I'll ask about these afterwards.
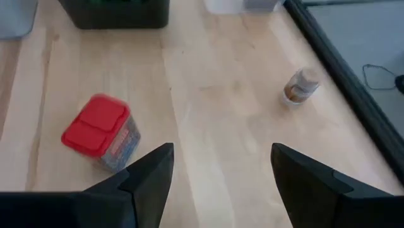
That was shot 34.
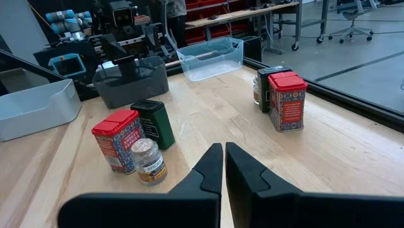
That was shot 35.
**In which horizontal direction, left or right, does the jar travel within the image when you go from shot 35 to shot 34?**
right

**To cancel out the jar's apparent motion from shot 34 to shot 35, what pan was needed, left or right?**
left

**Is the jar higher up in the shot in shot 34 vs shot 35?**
yes

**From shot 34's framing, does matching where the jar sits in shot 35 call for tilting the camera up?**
yes

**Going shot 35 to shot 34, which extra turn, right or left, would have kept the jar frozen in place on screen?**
right

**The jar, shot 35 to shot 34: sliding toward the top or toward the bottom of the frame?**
toward the top

